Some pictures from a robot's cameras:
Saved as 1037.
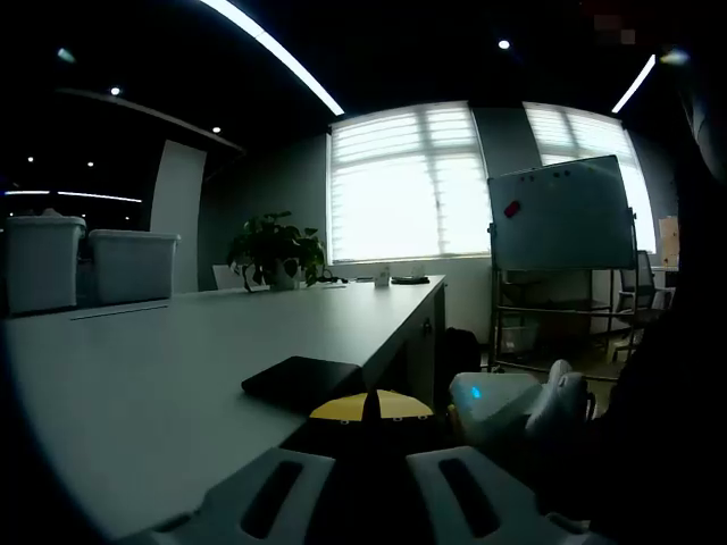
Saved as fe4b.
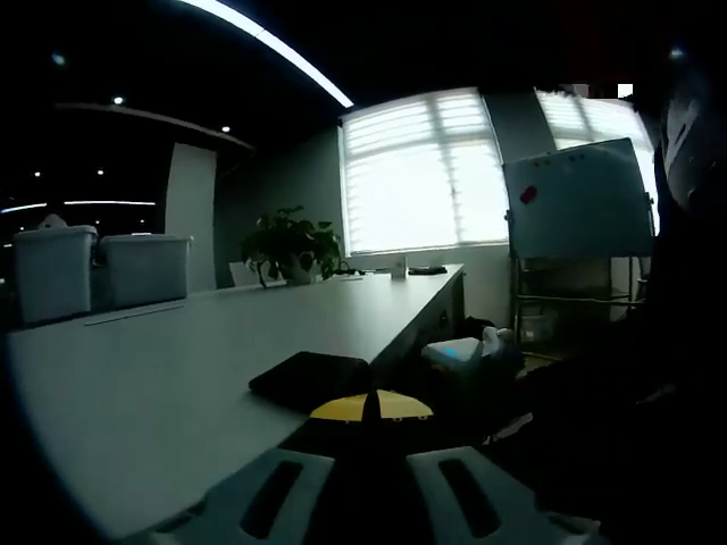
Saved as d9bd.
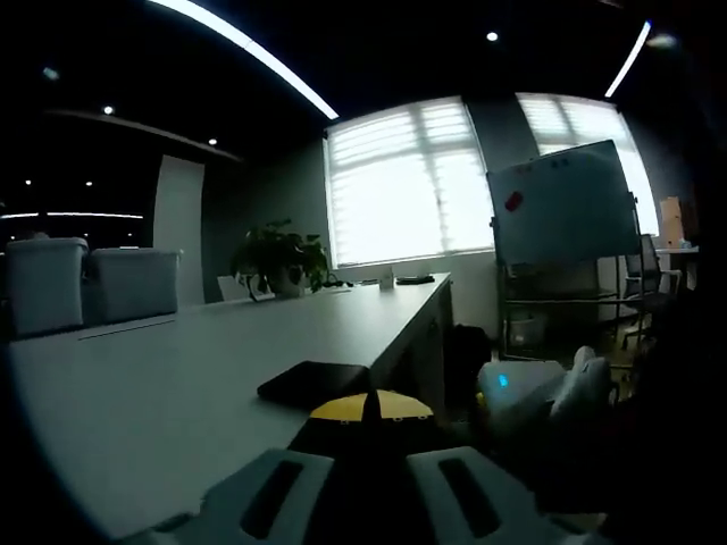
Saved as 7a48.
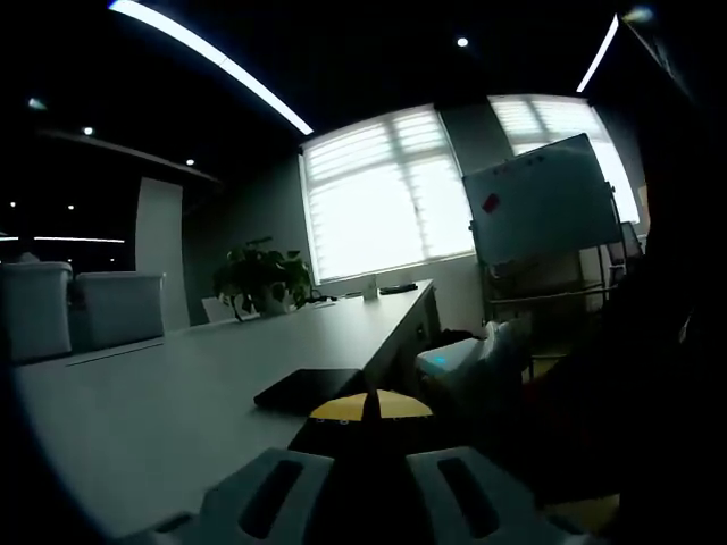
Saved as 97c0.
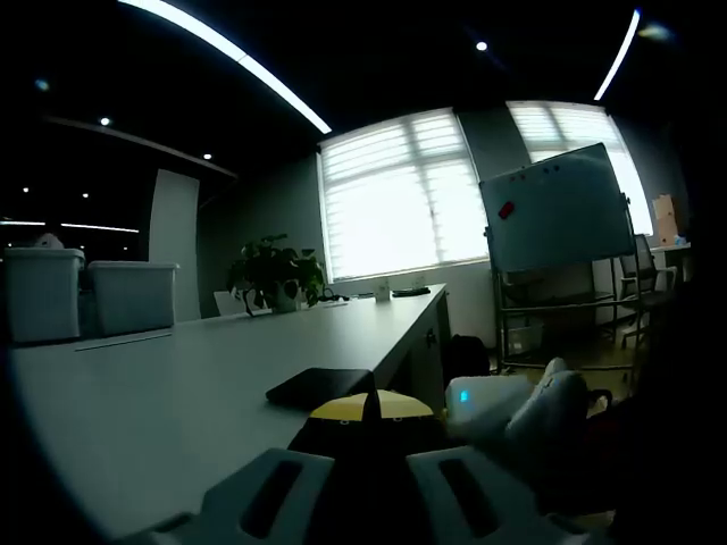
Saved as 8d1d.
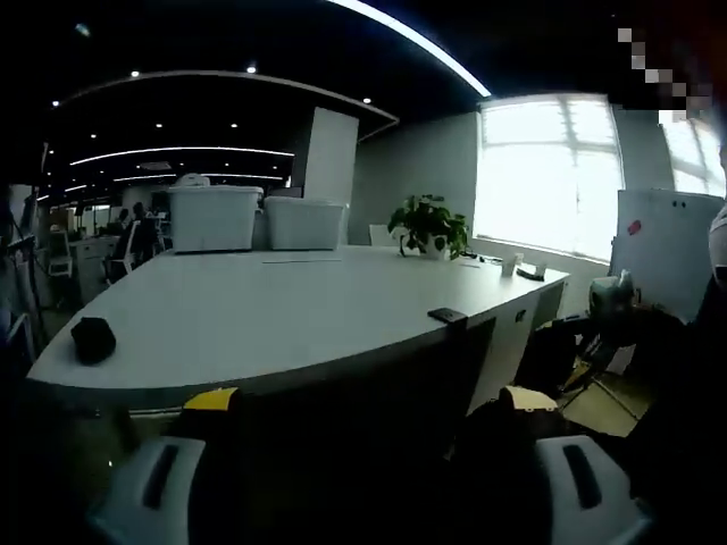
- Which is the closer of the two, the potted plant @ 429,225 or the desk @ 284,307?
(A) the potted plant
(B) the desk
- B
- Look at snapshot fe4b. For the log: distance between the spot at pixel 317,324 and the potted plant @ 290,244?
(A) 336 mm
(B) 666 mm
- B
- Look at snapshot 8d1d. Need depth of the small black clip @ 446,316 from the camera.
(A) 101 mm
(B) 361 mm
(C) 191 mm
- B
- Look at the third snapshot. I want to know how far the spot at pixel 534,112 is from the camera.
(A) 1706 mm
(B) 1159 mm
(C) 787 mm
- A
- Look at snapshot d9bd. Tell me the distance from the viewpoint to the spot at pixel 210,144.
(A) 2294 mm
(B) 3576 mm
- A
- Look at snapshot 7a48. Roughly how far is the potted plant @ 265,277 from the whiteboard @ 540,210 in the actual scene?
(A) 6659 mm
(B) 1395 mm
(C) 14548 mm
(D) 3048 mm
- B
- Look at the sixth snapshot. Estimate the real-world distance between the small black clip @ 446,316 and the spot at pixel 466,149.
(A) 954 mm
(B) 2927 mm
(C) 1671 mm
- B
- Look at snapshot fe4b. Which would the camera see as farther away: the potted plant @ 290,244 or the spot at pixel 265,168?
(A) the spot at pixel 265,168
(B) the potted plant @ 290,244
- A
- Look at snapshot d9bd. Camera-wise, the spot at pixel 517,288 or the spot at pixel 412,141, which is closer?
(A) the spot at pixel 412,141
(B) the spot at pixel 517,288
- B
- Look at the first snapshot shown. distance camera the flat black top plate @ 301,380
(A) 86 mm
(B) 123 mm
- B
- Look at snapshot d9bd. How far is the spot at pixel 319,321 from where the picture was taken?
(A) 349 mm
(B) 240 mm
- A
